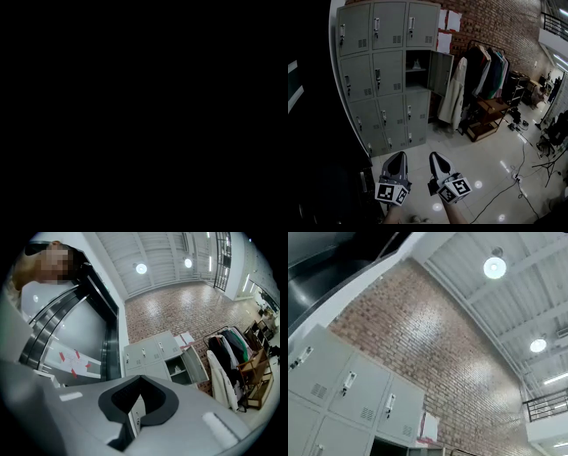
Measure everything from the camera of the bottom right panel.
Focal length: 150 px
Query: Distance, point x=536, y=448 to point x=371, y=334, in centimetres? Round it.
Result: Looks like 520 cm.
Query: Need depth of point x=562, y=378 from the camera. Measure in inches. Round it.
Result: 178 in, roughly.
